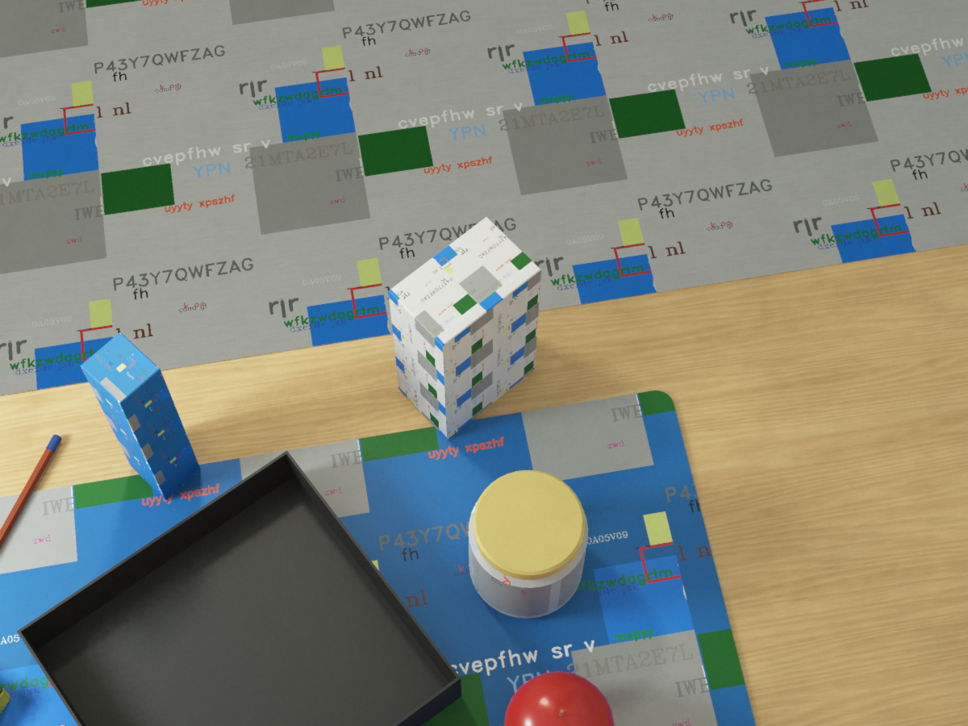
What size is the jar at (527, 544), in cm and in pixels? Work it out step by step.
True span ≈ 8.6 cm
Opposite edges: (469, 544), (586, 544)
Span in pixels = 586 − 469 = 117 px
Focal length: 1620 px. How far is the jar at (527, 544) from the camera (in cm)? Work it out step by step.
Depth = focal length × true span ÷ span in pixels = 1620 × 8.6 ÷ 117 = 119.1 cm
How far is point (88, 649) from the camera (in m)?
1.23
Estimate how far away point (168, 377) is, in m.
1.34
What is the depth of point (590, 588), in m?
1.26
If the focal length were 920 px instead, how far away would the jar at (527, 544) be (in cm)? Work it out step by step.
Depth = focal length × true span ÷ span in pixels = 920 × 8.6 ÷ 117 = 67.6 cm
